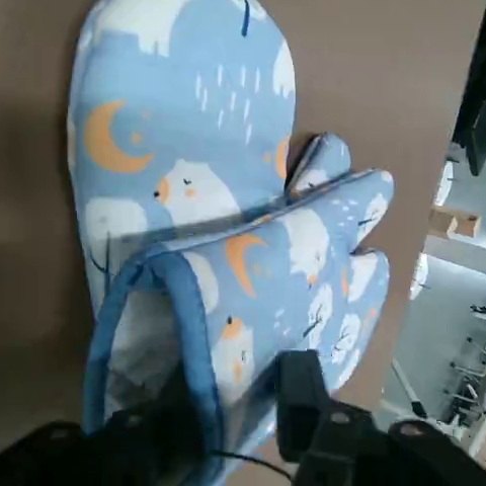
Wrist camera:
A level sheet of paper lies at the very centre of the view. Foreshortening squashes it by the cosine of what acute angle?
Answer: 47°.
